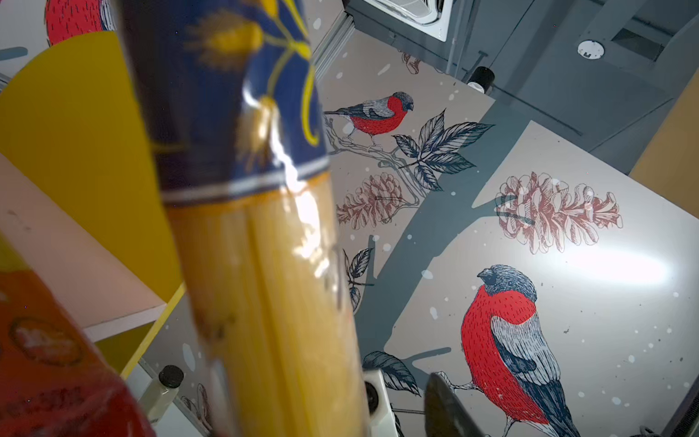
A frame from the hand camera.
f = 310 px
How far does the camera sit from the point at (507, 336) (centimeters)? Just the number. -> 65.2
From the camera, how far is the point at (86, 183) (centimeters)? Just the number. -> 21.4
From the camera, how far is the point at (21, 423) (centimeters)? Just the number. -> 7.2
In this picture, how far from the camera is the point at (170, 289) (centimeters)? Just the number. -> 20.5
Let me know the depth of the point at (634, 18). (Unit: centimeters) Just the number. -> 164.4
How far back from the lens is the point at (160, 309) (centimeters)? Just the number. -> 20.3
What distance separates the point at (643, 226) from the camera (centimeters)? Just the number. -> 63.3
